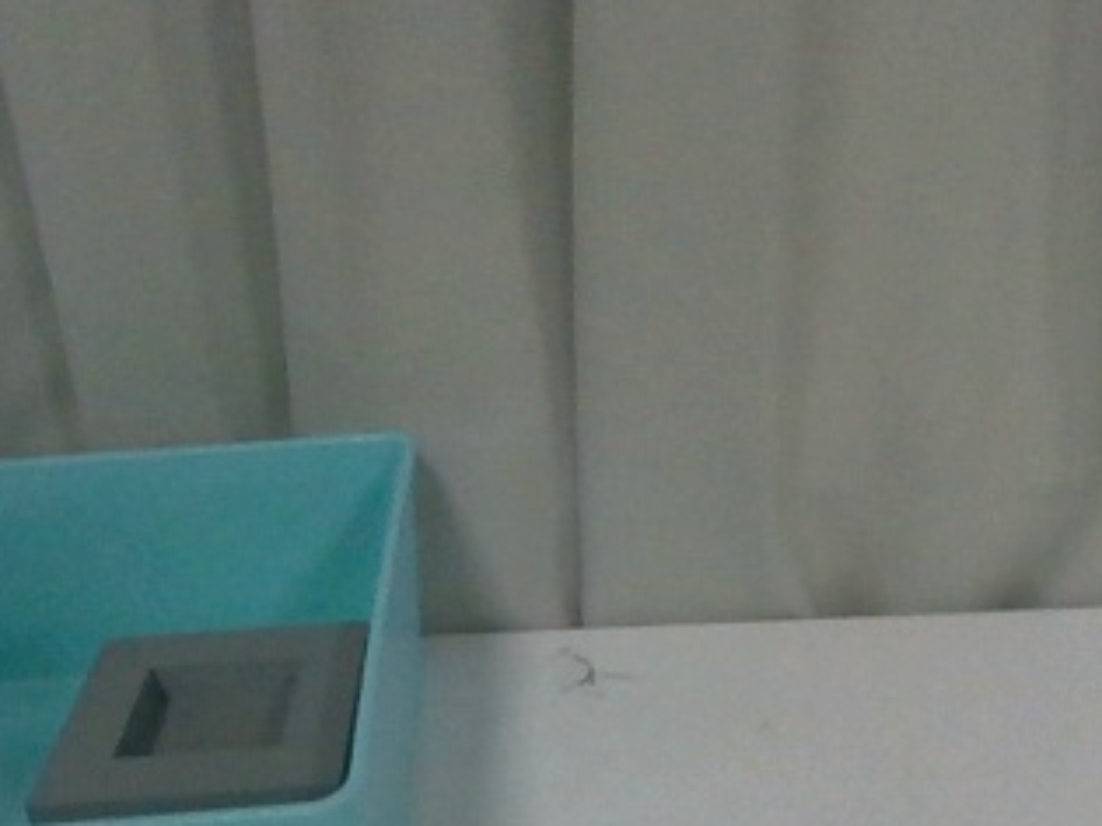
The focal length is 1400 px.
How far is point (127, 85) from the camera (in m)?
0.483
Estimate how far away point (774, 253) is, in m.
0.521
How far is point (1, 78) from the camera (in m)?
0.500
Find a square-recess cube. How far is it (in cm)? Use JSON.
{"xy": [208, 719], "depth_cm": 44.8}
